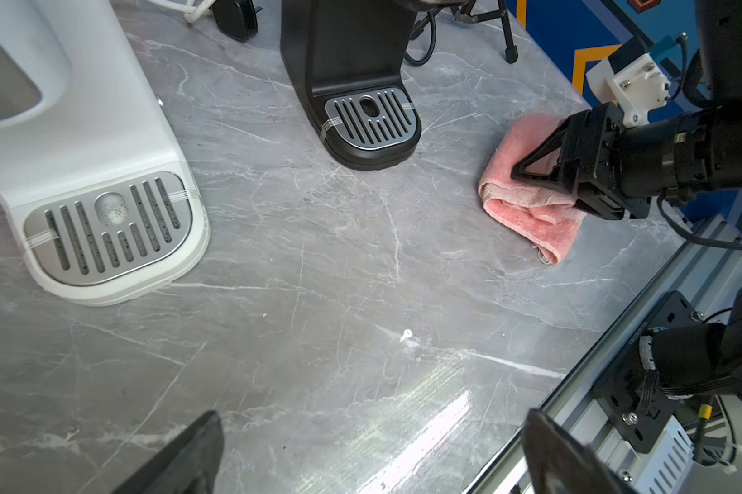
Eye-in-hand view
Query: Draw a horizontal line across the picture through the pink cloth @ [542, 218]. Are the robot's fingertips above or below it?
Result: Below.
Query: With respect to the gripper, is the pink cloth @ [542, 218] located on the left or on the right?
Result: Right.
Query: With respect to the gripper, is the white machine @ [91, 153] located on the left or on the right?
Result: Left.
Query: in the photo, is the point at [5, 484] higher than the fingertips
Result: No.
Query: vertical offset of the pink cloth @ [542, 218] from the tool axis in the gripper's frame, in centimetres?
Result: Down by 3.1cm.
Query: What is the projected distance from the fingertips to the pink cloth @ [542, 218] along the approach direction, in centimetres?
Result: About 25.7cm.
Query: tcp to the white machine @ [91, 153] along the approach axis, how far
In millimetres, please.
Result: About 163mm.
